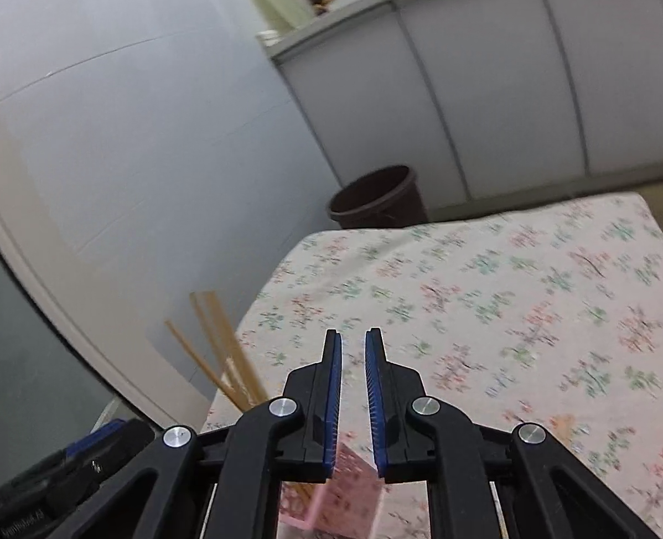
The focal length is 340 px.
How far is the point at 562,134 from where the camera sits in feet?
2.437

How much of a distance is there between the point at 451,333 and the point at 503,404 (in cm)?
11.1

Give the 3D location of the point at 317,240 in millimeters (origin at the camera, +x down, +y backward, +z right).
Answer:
(-52, -608, -25)

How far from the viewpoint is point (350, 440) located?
31.8 cm

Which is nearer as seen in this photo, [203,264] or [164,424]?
[164,424]

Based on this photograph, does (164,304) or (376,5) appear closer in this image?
(164,304)

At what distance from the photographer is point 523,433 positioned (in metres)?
0.062

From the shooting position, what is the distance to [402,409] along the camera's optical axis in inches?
3.08

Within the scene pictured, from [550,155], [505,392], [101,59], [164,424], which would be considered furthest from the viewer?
[550,155]

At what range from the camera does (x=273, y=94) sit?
2.909 ft

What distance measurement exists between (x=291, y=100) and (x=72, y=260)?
2.766 ft

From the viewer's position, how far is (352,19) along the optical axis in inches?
29.47

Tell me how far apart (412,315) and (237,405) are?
9.85 inches

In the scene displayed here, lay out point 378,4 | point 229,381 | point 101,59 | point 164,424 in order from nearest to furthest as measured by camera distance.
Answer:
point 229,381 < point 164,424 < point 101,59 < point 378,4

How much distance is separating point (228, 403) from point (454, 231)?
411mm

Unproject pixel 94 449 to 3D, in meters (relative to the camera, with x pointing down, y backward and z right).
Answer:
(0.085, -0.115, -0.113)

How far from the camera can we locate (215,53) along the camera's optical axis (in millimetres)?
702

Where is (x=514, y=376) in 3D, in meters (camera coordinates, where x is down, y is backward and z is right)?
(0.105, -0.283, 0.174)

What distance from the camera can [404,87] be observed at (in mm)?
837

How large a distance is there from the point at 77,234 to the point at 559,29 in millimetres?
1133

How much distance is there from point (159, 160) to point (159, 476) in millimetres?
646

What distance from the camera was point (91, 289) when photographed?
332mm

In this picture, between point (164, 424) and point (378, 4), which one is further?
point (378, 4)
